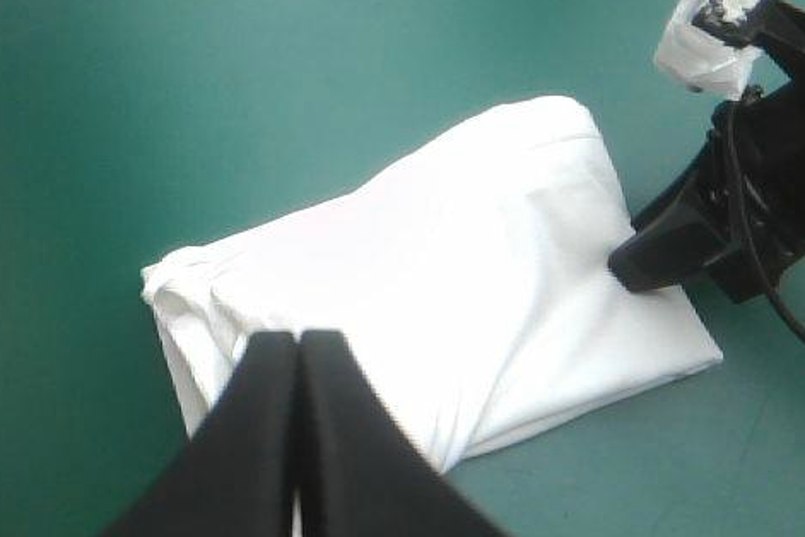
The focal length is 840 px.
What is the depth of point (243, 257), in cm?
47.5
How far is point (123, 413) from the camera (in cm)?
44.5
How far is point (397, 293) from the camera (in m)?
0.450
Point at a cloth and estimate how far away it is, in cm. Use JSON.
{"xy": [491, 325], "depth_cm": 44.4}
